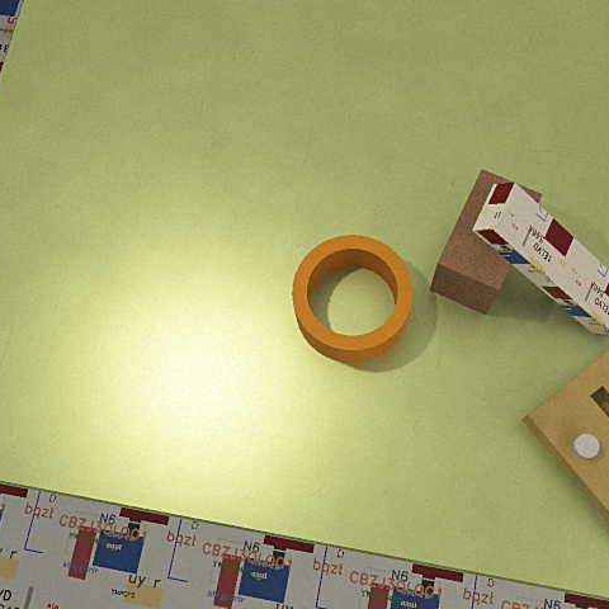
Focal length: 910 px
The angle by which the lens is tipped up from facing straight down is 17 deg.
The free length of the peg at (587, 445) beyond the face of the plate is 0.8 cm.
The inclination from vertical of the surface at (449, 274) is 1 deg.
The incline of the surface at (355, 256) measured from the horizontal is 90 deg.
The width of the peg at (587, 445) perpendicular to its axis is 1.9 cm.
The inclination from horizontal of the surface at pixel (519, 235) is 40 deg.
